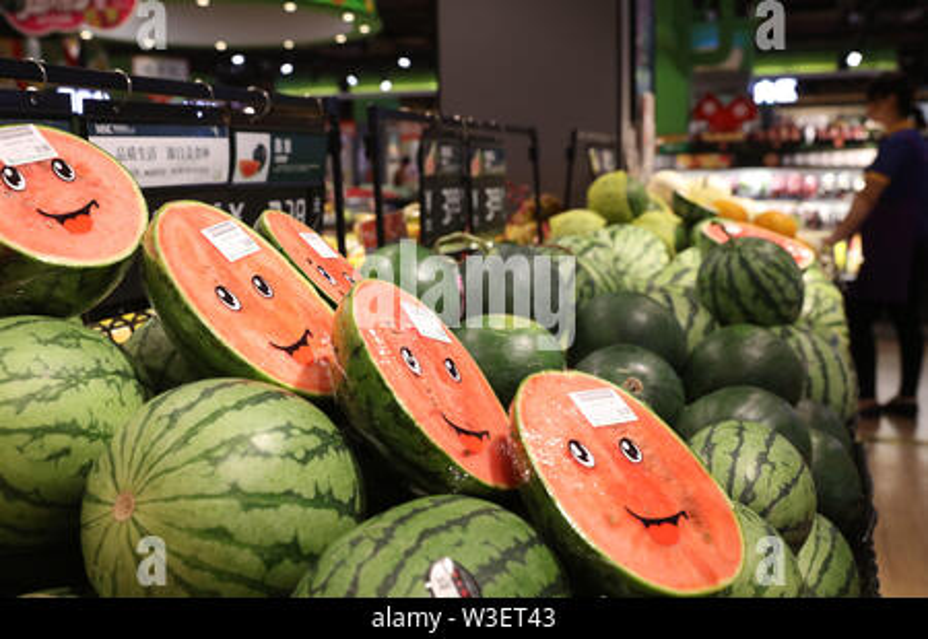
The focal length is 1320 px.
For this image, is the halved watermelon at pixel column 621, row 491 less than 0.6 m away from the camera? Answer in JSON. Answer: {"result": false}
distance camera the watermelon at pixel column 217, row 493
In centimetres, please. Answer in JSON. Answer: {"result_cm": 108}
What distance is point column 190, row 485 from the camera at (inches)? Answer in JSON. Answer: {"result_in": 43}
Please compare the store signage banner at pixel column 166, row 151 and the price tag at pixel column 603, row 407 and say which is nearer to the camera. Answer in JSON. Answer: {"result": "price tag"}
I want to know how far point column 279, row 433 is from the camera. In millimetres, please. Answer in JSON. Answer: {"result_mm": 1124}
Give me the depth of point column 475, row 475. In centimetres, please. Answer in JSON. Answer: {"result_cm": 119}
